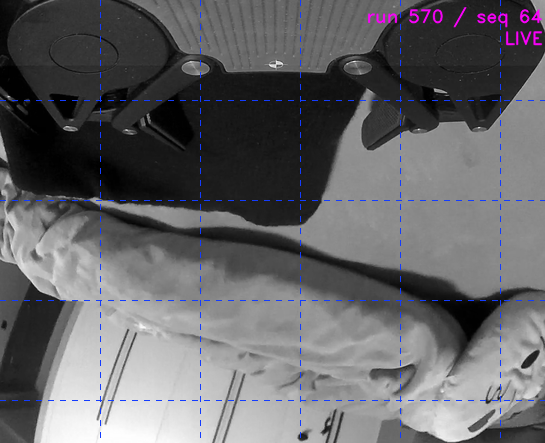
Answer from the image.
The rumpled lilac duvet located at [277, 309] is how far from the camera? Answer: Approximately 0.297 metres
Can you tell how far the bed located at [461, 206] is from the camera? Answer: Approximately 0.192 metres
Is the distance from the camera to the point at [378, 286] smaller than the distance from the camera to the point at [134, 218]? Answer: Yes
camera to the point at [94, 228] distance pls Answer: Approximately 0.335 metres
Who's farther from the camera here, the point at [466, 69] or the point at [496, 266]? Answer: The point at [496, 266]
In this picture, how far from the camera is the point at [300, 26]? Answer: Approximately 0.047 metres
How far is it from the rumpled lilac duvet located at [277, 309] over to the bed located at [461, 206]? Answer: Approximately 0.216 metres
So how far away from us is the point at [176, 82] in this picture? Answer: Approximately 0.067 metres
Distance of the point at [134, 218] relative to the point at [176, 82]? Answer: Approximately 0.330 metres
